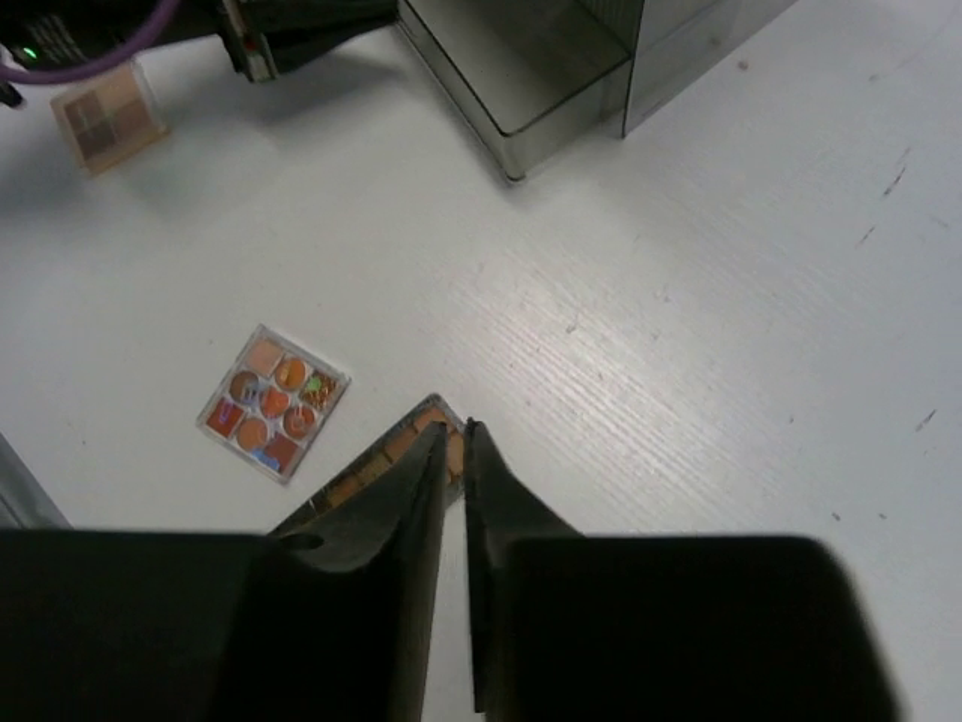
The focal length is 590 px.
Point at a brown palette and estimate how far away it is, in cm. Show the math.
Pixel: (110, 122)
Edge pixels: (67, 140), (152, 99)
Apparent size = √((152 − 67)² + (140 − 99)²) = 94 px
Actual size ≈ 6.8 cm
Depth = focal length × actual size / apparent size = 590 × 6.8 / 94 = 42.7 cm
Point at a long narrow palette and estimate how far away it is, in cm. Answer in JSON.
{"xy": [393, 439], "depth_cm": 33.0}
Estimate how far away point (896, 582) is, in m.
0.28
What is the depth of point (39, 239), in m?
0.40
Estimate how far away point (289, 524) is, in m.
0.33
